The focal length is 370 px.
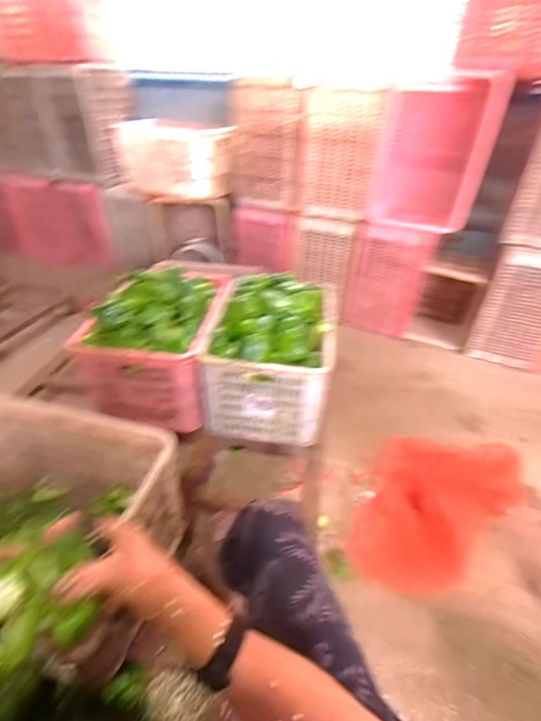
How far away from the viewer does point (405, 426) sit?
131.7cm

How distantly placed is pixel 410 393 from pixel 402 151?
941 mm

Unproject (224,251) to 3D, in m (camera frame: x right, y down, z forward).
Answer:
(-0.280, -0.671, 2.289)

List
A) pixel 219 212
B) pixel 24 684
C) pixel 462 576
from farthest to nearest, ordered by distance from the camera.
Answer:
pixel 219 212
pixel 462 576
pixel 24 684

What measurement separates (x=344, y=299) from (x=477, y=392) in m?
0.712

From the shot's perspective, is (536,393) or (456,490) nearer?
(456,490)

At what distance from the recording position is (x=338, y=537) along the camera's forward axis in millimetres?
1005

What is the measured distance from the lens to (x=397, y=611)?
2.731 feet

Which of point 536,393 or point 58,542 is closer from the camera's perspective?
point 58,542

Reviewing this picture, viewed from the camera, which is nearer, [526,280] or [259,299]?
[259,299]

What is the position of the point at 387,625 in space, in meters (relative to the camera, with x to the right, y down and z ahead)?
(0.251, 0.567, 0.797)

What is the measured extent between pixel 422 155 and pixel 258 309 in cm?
96.7

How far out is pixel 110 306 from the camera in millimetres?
1141

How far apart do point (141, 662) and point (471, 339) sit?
5.115 feet

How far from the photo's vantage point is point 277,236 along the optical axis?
7.085 feet

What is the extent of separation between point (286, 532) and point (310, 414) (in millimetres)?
540

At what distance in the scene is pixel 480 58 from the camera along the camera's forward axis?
1.204 m

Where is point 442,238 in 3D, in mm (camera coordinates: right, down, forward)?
(686, -486, 1484)

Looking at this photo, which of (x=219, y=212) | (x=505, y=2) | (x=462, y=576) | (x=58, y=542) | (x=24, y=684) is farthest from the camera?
(x=219, y=212)

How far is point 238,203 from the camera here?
6.747ft

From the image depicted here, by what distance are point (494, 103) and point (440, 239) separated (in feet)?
1.490

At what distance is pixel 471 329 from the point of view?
5.164 feet

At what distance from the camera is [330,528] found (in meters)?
1.018
